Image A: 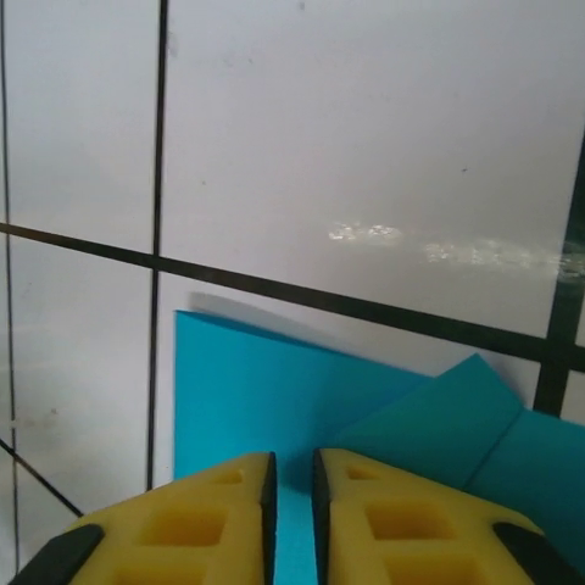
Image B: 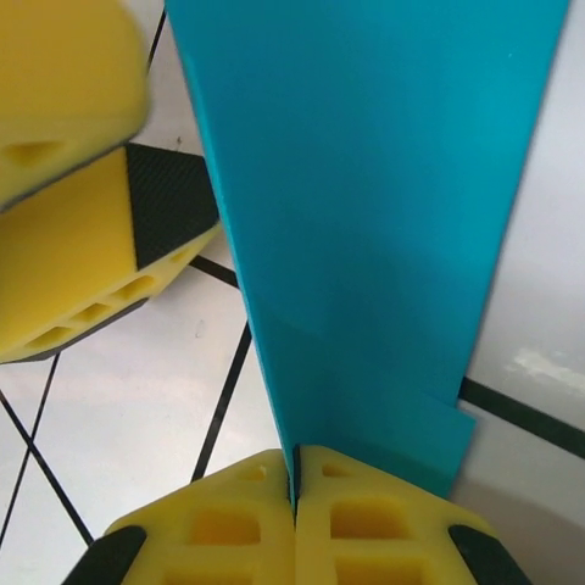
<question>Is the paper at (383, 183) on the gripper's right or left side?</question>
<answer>right</answer>
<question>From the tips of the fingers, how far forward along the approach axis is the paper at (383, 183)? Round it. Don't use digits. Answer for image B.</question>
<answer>two centimetres</answer>
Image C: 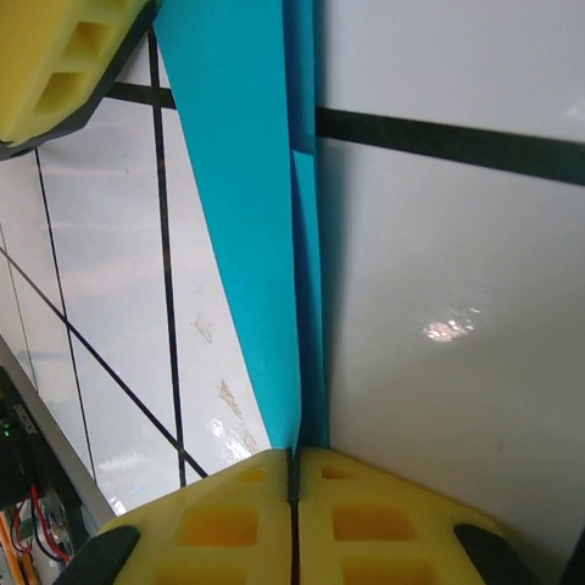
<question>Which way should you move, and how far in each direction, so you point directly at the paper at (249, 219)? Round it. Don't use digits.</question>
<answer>one centimetre left / five centimetres up</answer>
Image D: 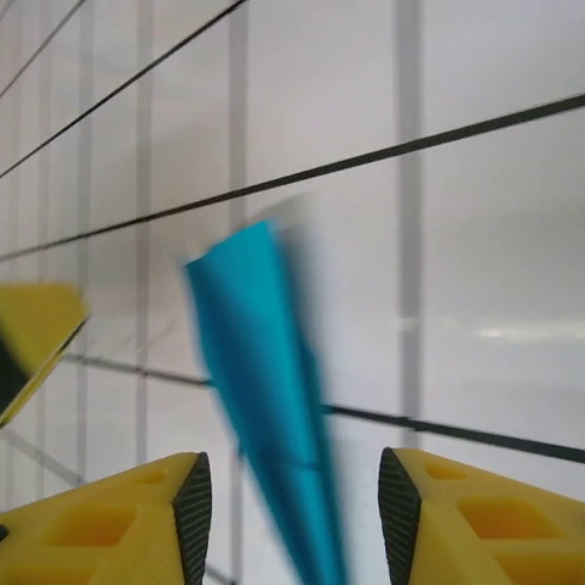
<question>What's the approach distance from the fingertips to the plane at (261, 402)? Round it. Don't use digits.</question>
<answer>ten centimetres</answer>
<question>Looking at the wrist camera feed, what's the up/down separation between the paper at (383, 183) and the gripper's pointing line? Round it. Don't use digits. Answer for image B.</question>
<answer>five centimetres up</answer>
